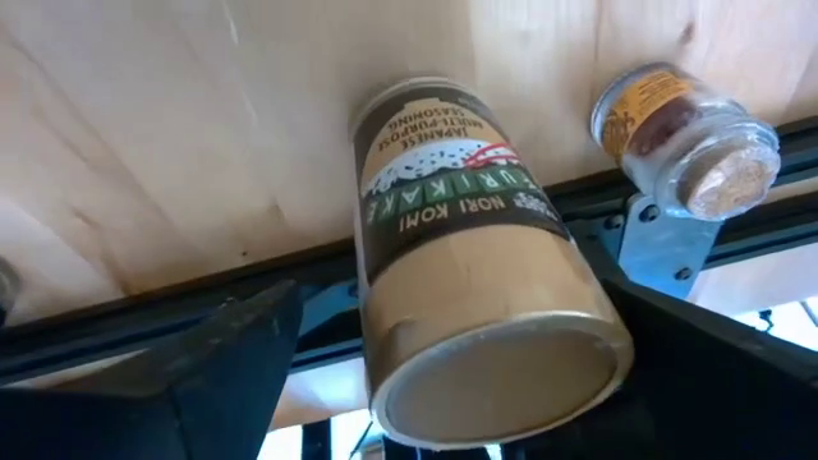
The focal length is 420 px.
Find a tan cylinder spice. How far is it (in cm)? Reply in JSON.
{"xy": [499, 350], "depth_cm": 8.1}
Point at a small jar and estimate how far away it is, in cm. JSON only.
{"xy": [694, 151], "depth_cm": 13.2}
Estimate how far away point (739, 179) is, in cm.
13.3
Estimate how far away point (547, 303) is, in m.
0.07
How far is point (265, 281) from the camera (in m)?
0.19
